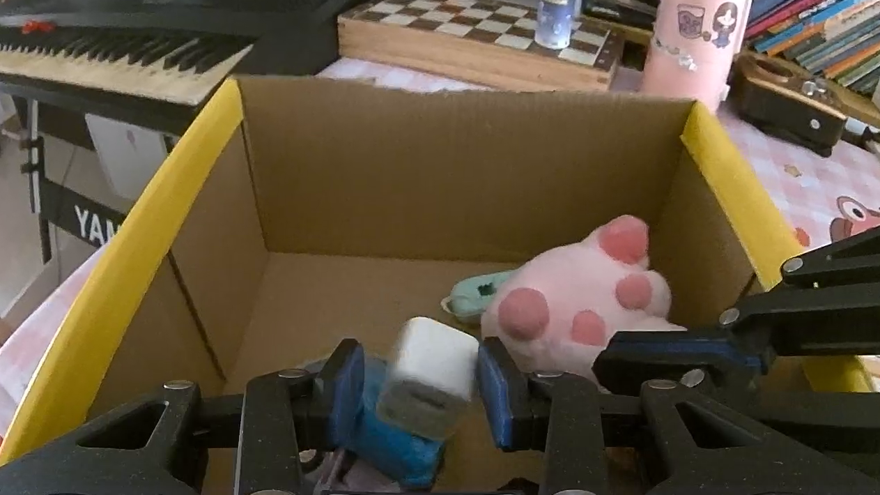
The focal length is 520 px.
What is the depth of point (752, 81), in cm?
43.6
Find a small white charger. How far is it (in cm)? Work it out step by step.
Location: (428, 387)
Endpoints: (390, 366), (472, 391)
Size in pixels = sqrt((472 - 390)**2 + (391 - 366)**2) = 86 px
Real size ~ 2.2 cm
Distance = focal length * real size / size in pixels = 520 * 2.2 / 86 = 13.3 cm
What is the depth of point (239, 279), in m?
0.25
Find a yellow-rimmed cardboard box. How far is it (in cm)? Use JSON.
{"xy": [311, 214], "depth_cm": 28.5}
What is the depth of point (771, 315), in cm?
11.8
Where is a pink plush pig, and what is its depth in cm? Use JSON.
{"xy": [559, 309], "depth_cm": 19.7}
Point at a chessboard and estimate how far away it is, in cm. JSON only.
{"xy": [470, 38], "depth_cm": 46.5}
